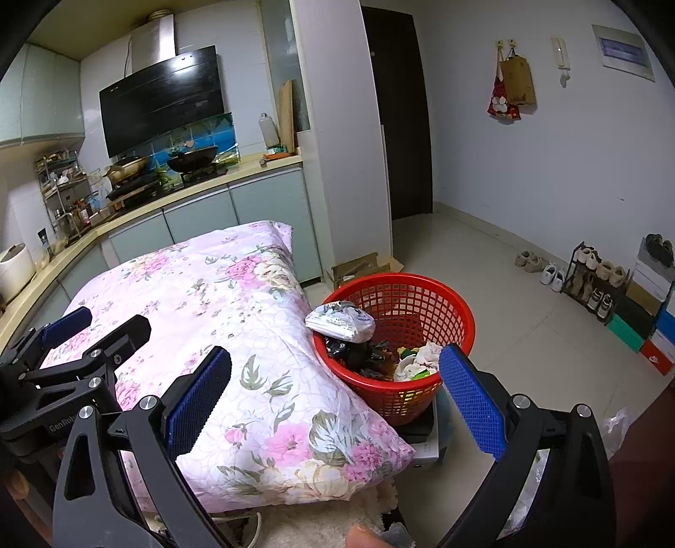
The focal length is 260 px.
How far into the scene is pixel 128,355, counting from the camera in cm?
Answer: 10.3
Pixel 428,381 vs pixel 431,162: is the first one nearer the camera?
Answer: Yes
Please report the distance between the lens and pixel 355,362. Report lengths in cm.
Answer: 28.6
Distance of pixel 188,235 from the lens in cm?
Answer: 115.1
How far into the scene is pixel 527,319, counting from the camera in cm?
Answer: 105.3
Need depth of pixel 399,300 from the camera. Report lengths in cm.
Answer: 40.9
